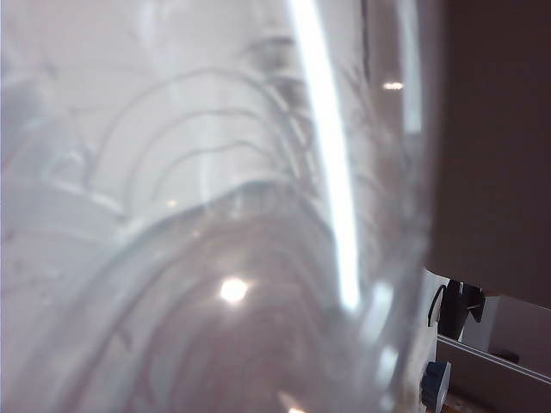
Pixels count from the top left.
Point x=99, y=300 and point x=452, y=181: which of them is farther from the lens?
point x=452, y=181
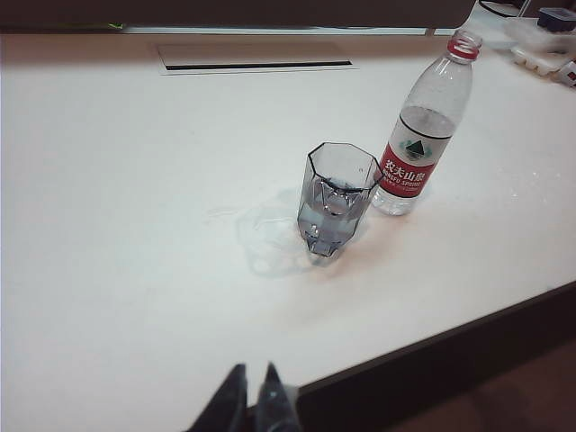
Point x=12, y=374 and point x=470, y=18: which of them is farther from the lens?
point x=470, y=18
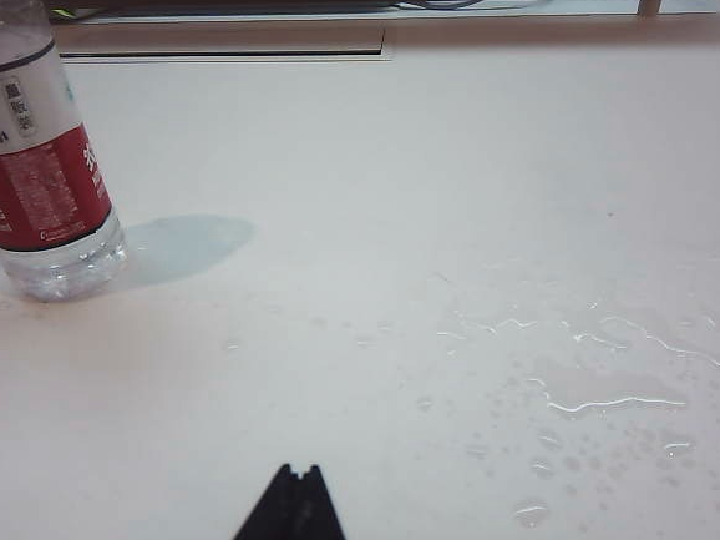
Point x=619, y=489 and point x=277, y=379: which of them is farther from the lens?
point x=277, y=379
